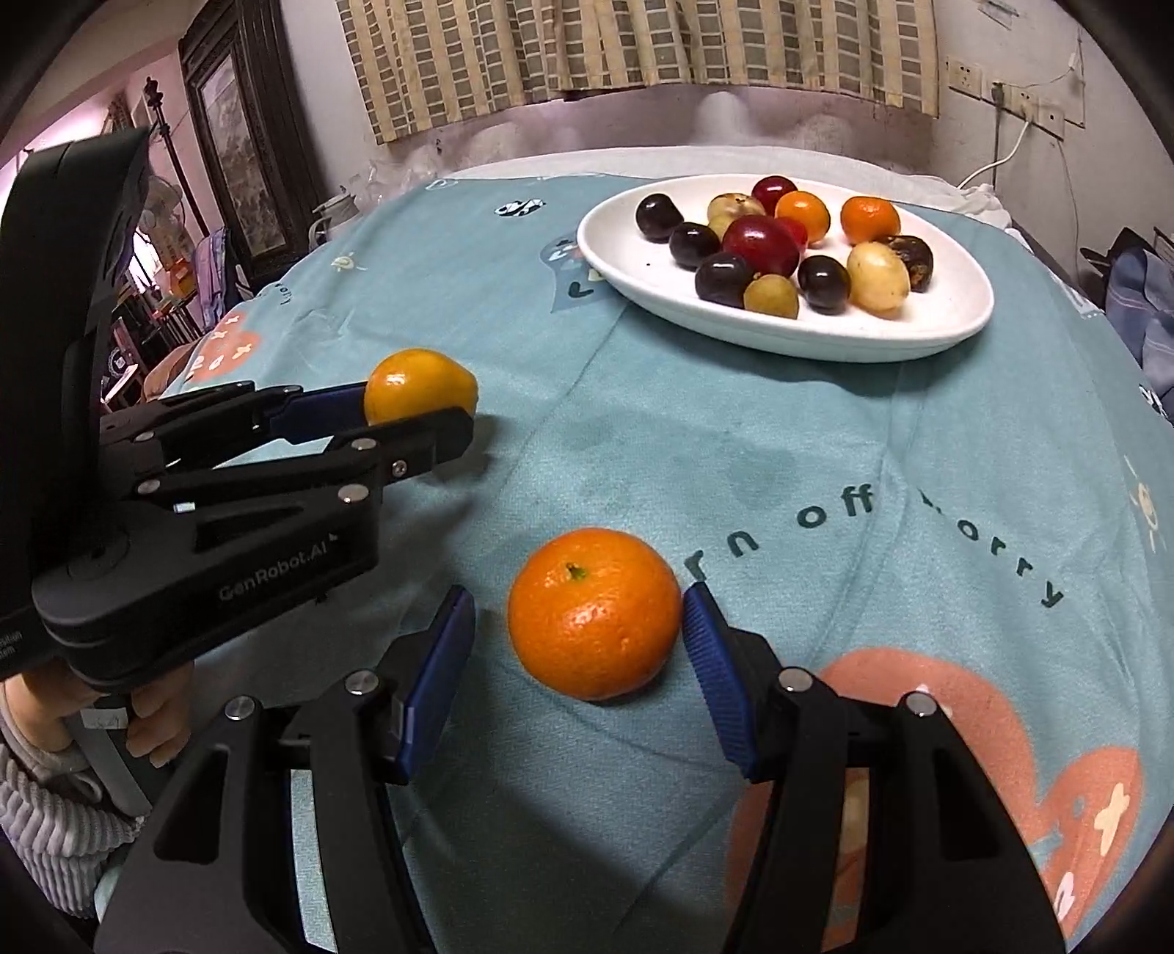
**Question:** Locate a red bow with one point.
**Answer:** Not in view

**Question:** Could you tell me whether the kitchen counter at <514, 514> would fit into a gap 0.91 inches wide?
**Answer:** Not in the image

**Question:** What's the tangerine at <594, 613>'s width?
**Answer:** 1.7 inches

